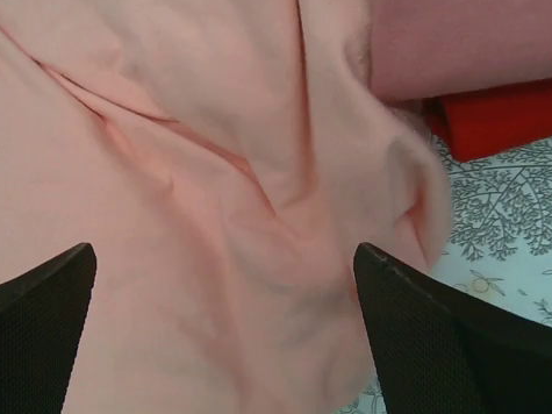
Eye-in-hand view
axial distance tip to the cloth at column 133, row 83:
12.7 centimeters.
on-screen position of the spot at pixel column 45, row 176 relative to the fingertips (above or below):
Above.
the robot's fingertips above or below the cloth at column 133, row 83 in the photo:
Below.
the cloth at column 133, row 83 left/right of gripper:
Left.
